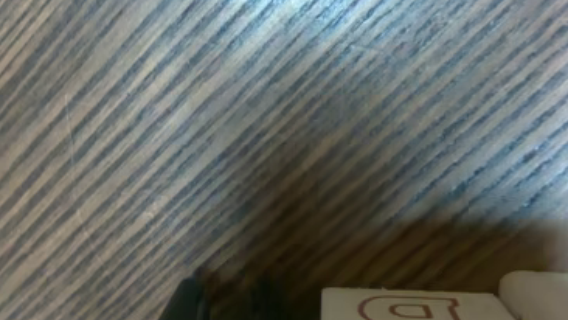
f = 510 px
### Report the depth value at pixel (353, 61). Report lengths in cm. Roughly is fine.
Around 9 cm.

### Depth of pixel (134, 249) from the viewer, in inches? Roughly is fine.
It's roughly 4 in from the lens.

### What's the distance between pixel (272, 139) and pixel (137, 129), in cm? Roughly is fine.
3 cm

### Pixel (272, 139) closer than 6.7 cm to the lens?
no

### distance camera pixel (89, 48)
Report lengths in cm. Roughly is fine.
Roughly 10 cm.

